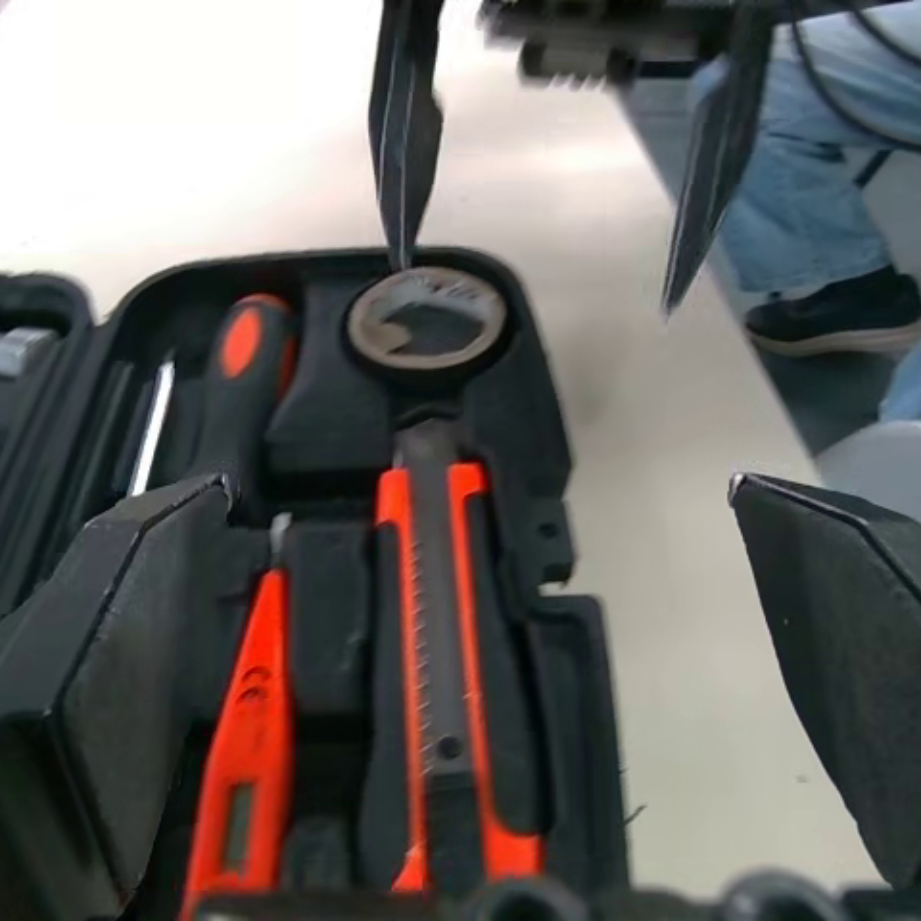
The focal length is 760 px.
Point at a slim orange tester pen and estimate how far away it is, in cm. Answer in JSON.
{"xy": [246, 749], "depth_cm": 16.4}
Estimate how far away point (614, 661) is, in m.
0.196
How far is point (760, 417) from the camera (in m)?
0.244
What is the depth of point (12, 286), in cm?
27.0
